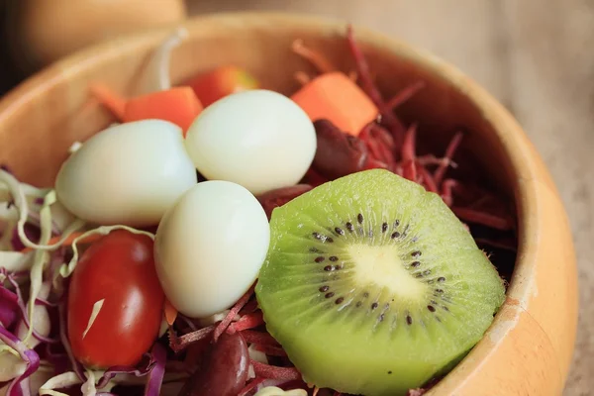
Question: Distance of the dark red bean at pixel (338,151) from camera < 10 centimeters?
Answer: nope

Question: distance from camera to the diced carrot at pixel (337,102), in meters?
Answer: About 0.247 meters from the camera.

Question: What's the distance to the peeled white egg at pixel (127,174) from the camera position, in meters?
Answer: Roughly 0.213 meters from the viewpoint.

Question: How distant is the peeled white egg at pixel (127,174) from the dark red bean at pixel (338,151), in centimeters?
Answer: Approximately 4.7 centimeters.

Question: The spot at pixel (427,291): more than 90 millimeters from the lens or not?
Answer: yep

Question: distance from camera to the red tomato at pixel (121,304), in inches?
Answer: About 7.9 inches from the camera.

